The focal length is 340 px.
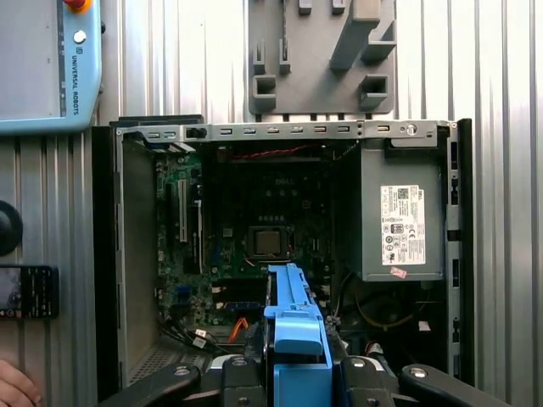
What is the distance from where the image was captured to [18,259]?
19.26 inches

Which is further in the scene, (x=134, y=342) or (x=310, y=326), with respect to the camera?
(x=134, y=342)

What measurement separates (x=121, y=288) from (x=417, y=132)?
1.043ft

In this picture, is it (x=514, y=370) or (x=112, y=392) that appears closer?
(x=112, y=392)

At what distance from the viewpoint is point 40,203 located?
487 mm

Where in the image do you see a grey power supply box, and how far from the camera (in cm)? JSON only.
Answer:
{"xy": [399, 220], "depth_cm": 32.6}

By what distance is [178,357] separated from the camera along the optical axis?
41.5 centimetres

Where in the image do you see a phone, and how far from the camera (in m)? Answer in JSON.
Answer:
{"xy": [25, 292], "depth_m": 0.477}

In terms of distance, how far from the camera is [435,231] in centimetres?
32.4

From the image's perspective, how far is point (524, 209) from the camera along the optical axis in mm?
480

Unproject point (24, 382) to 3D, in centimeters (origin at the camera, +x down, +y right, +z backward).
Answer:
(24.9, -35.0, -47.0)

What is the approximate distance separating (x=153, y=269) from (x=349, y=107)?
353 millimetres

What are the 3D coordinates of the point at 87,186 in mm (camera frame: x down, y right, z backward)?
(-31, -268, -486)

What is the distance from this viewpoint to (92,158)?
313mm

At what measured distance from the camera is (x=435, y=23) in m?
0.482

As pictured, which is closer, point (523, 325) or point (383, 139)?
point (383, 139)

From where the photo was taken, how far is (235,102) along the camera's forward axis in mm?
484

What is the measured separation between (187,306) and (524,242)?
490mm

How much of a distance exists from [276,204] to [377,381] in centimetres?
37.1

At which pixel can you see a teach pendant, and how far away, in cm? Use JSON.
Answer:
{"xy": [42, 59], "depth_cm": 45.4}
